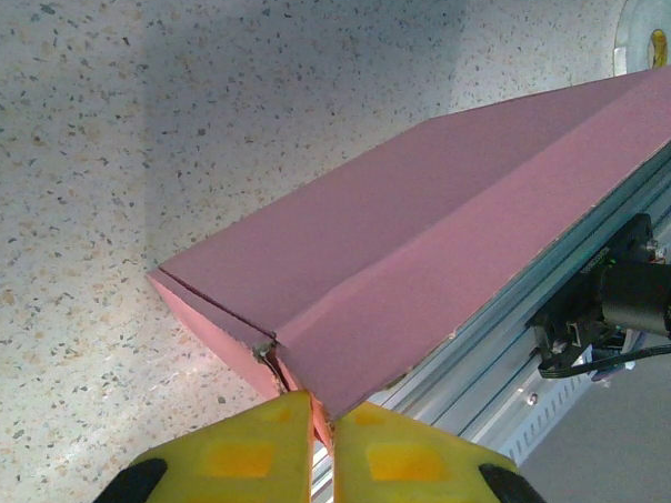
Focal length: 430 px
Is the rail at column 498, row 339 most distant from the left or right edge of the photo?
Left.
Suppose the image is cut in two down the middle and only the left piece is saved. Is the rail at column 498, row 339 in the saved piece?
No.
